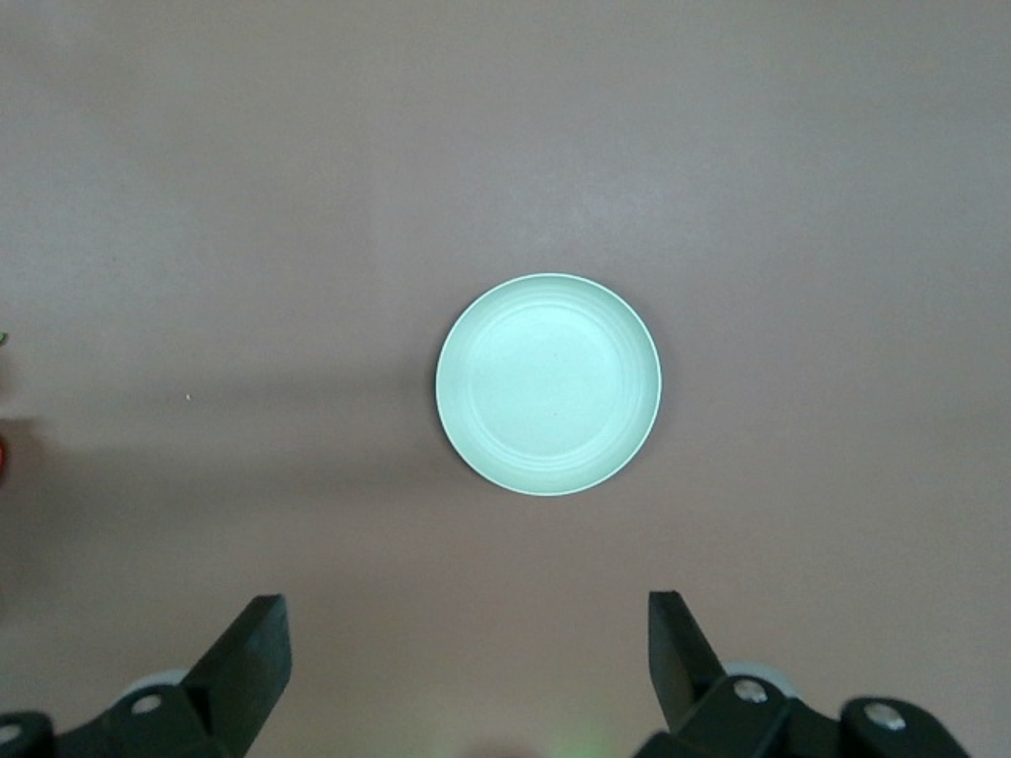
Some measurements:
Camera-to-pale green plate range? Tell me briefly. The depth of the pale green plate is 62.3 cm.
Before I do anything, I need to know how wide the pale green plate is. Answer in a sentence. The width across the pale green plate works out to 22.4 cm.
